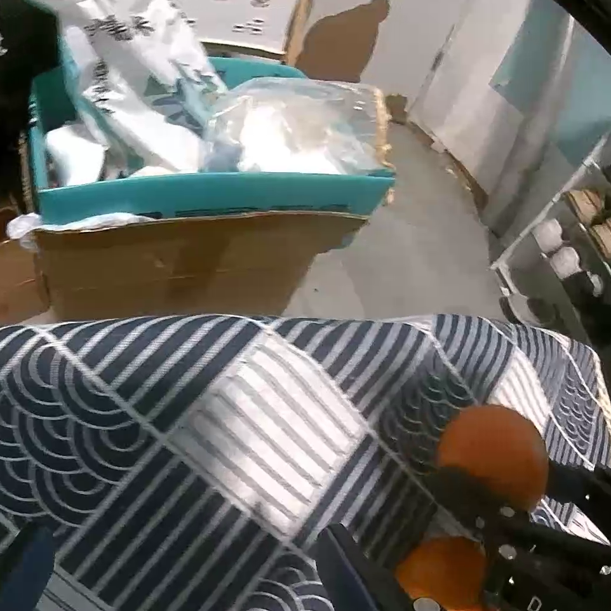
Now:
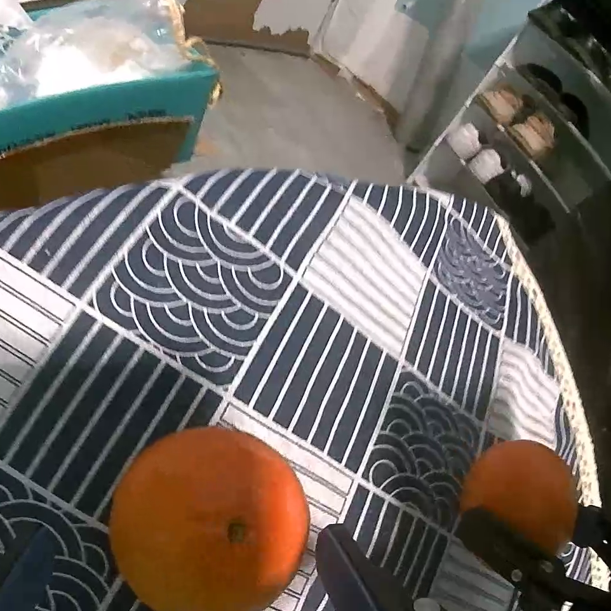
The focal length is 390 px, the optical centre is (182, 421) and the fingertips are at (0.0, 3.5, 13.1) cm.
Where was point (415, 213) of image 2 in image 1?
[548, 358]
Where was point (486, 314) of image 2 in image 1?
[578, 441]
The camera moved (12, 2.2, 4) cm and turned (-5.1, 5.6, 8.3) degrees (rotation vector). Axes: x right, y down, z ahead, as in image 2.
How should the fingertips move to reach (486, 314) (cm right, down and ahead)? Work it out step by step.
Match in image 1: (578, 441)
Lens distortion: too large to triangulate
Estimated depth ≈ 20.2 cm
Right of the camera ≈ 21.1 cm
Down from the camera ≈ -7.4 cm
From the fingertips = (right, down, depth) - fingertips = (21.1, -7.4, 20.2) - (0.0, 3.5, 13.1) = (21.1, -10.9, 7.1) cm
Between the fingers? no
